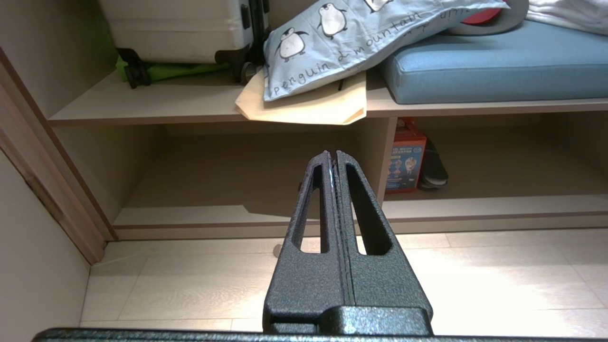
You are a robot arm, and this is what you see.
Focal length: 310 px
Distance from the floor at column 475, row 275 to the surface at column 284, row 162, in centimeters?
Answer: My estimate is 68.4 cm.
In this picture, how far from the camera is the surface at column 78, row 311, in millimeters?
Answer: About 780 mm from the camera.
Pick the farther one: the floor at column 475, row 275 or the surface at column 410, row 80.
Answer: The floor at column 475, row 275 lies farther out.
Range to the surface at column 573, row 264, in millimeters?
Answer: Around 854 mm.
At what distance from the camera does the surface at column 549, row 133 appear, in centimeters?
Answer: Looks like 121.2 cm.
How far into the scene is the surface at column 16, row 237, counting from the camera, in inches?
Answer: About 26.0 in.
